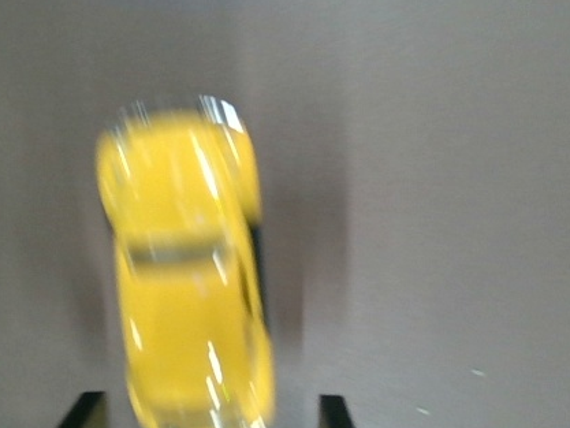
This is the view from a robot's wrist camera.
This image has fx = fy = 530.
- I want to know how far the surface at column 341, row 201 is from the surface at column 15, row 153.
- About 10.7 centimetres
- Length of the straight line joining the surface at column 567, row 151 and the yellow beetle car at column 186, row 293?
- About 13.3 centimetres
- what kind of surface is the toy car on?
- a plain greyish-brown flat surface
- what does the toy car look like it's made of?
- shiny painted metal or plastic
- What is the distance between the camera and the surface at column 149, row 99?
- About 16.7 centimetres
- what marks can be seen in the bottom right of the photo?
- a couple of small pale specks
